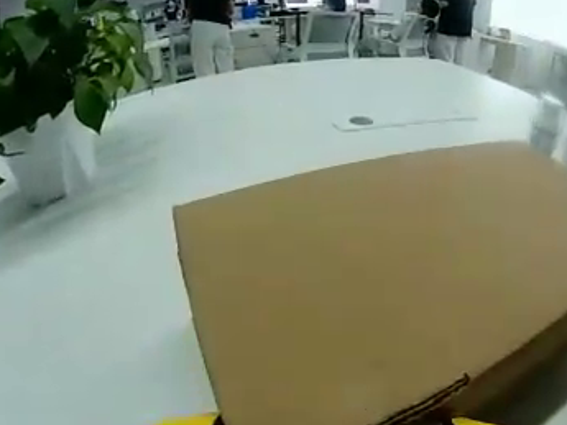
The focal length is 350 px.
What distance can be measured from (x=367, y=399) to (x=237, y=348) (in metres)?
0.046

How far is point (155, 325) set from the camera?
24.0 cm

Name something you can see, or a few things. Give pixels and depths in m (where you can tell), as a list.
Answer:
- white table (10, 325)
- box (406, 274): 0.129 m
- plant (38, 87)

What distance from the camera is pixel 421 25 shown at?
8.402ft

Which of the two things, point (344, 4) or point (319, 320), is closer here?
point (319, 320)

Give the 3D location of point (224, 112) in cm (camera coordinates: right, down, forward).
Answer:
(-11.5, -19.0, 63.4)

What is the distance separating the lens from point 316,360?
0.102 metres

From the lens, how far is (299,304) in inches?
4.81

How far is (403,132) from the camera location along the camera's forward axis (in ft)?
1.655

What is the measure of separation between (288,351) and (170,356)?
147 millimetres

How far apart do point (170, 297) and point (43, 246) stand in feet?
0.715

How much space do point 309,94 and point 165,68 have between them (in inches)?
105.96

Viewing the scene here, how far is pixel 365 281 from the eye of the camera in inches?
5.03

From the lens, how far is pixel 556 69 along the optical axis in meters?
3.042

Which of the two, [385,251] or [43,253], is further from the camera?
[43,253]

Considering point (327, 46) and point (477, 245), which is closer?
point (477, 245)

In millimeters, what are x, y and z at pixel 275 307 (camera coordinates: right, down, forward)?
(-3, 34, 122)

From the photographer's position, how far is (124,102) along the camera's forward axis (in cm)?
84.8
